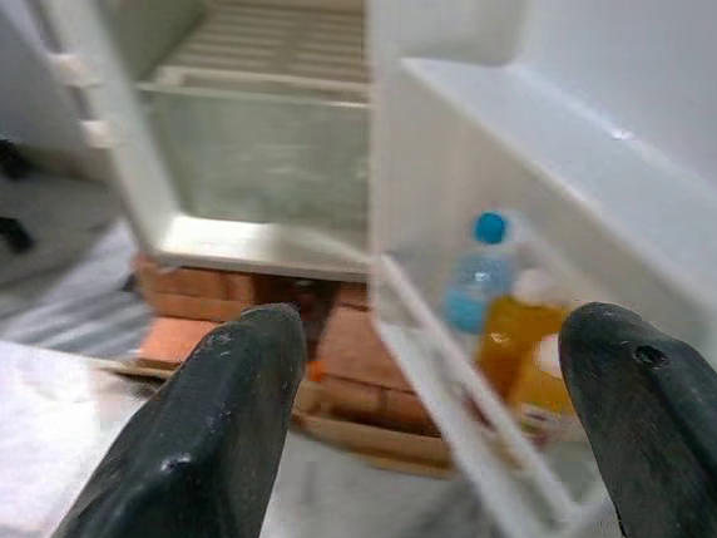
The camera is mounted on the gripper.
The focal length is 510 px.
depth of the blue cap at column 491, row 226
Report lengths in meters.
0.415 m
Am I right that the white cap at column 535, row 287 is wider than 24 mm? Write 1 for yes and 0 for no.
1
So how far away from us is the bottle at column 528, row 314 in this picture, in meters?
0.403 m
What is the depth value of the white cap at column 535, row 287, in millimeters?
397 mm
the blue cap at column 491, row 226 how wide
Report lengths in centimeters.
2.6 cm
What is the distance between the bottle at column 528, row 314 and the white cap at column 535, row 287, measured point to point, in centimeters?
2.2 cm
